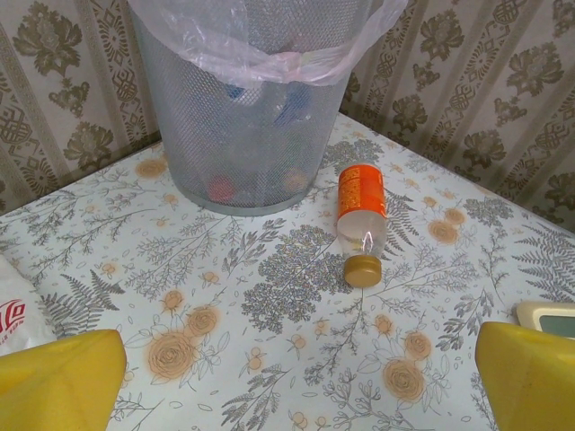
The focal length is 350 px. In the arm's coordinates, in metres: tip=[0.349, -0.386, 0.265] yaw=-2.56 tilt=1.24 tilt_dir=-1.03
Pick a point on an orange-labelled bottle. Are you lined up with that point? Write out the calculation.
Orange-labelled bottle: at (361, 202)
Where the gripper would land if it went straight down: below the picture
Gap right in the picture ≈ 0.100 m
Gap up in the picture ≈ 0.255 m
Picture right, in the arm's axes = (cos(yaw), sin(yaw)) = (cos(-2.56), sin(-2.56)) = (-0.836, -0.549)
Picture up, in the arm's axes = (-sin(yaw), cos(yaw)) = (0.549, -0.836)
Move = gap right × picture right + gap up × picture up = 0.100 × (-0.836, -0.549) + 0.255 × (0.549, -0.836) = (0.056, -0.268) m
New position = tip + move = (0.349, -0.386) + (0.056, -0.268) = (0.405, -0.654) m
Distance to move = √(0.056² + (-0.268)²) = 0.274 m
Lined up (within 0.02 m)? 0.274 ≥ 0.02, so no
